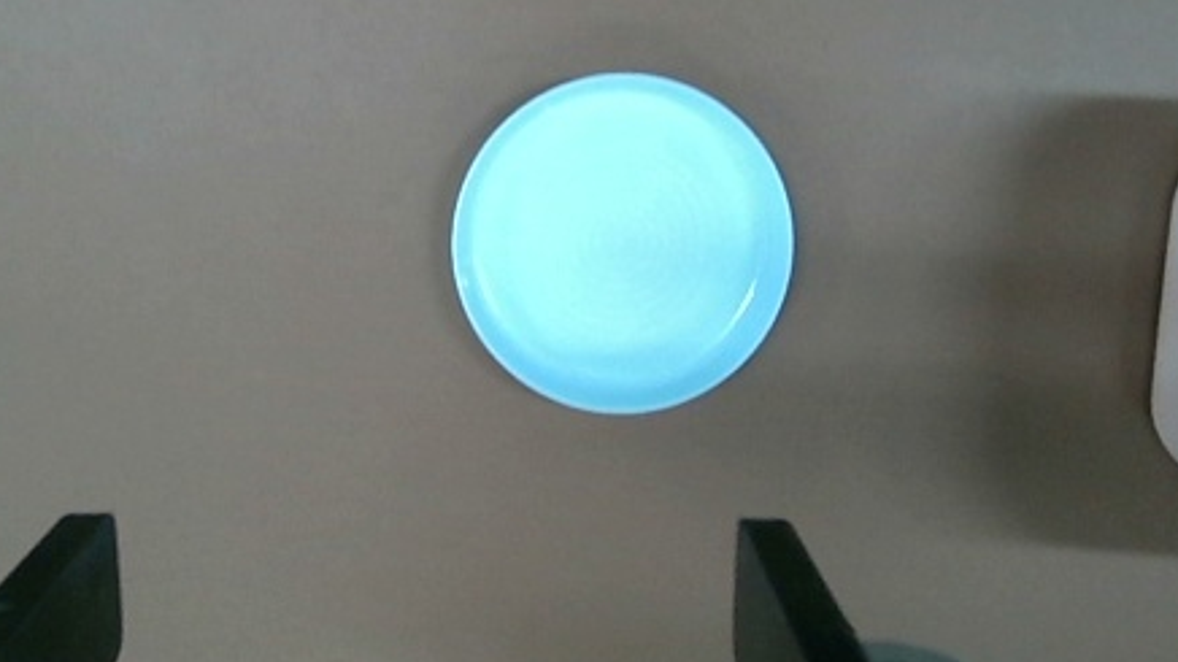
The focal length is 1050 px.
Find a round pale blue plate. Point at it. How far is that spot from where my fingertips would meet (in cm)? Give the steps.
Where the fingertips would meet: at (426, 577), depth ≈ 16.4 cm
Round pale blue plate: at (625, 231), depth ≈ 58.7 cm
Forward = object depth - fingertip depth = 58.7 - 16.4 = 42.3 cm
Right of the fingertips ≈ 8.5 cm
Down from the fingertips ≈ -3.5 cm
Distance = √(forward² + right² + down²) = √(42.3² + 8.5² + (-3.5)²) = 43.3 cm
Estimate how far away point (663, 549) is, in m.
0.599
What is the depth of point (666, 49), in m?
0.586
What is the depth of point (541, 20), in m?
0.586
